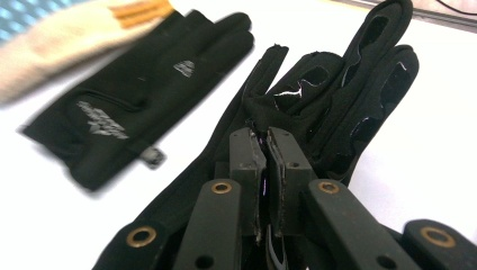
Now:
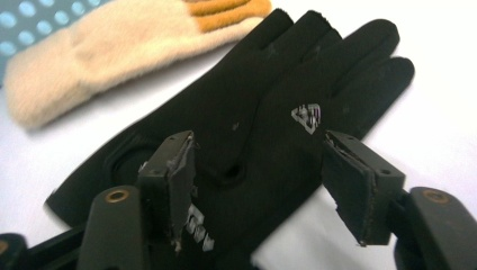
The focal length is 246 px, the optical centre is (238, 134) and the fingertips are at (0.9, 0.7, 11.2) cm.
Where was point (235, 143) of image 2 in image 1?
[142, 87]
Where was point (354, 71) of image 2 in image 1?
[216, 41]
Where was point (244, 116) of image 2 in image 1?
[147, 71]
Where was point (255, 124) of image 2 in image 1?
[153, 75]
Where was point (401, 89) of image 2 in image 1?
[245, 49]
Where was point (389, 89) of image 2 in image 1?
[237, 49]
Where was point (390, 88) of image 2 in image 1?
[238, 48]
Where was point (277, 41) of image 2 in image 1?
[170, 28]
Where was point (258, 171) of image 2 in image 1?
[155, 101]
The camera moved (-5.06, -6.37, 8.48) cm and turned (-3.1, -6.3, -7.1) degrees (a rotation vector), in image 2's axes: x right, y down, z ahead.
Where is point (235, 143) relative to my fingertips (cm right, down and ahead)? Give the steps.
Same point in image 1: (142, 87)
Lens distortion: small
Corrected for the turn = (142, 87) rotated by (3.1, 6.3, 7.1) degrees = (178, 65)
Parallax in y = 65 - 143 = -78 px
Pixels from centre = 65 - 134 = -69 px
Depth = (focal length * move down - pixels from centre * move ahead) / parallax = (246 * (-6.37) - (-69) * 8.48) / (-78) = (-1567.02 - (-585.12)) / (-78) = -981.9 / (-78) = 12.6 cm
Right of the camera = (x - centre x) * depth / focal length = (235 - 238) * 12.6 / 246 = -0.2 cm
Down from the camera = (y - centre y) * depth / focal length = (143 - 134) * 12.6 / 246 = 0.5 cm
Offset = (right, down, depth) - fingertips = (-0.2, 0.5, 12.6) - (0.9, 0.7, 11.2) = (-1.1, -0.2, 1.4) cm
Between the fingers? maybe
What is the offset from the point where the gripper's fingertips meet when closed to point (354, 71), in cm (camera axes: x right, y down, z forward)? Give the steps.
Same point in image 1: (216, 41)
Lens distortion: small
Corrected for the turn = (216, 41) rotated by (3.1, 6.3, 7.1) degrees = (256, 25)
Parallax in x = 256 - 354 = -98 px
Pixels from centre = 256 - 238 = 18 px
Depth = (focal length * move right - pixels from centre * move ahead) / parallax = (246 * (-5.06) - 18 * 8.48) / (-98) = (-1244.76 - 152.64) / (-98) = -1397.4 / (-98) = 14.3 cm
Right of the camera = (x - centre x) * depth / focal length = (354 - 238) * 14.3 / 246 = 6.7 cm
Down from the camera = (y - centre y) * depth / focal length = (71 - 134) * 14.3 / 246 = -3.7 cm
Offset = (right, down, depth) - fingertips = (6.7, -3.7, 14.3) - (0.9, 0.7, 11.2) = (5.8, -4.4, 3.1) cm
Between the fingers? no
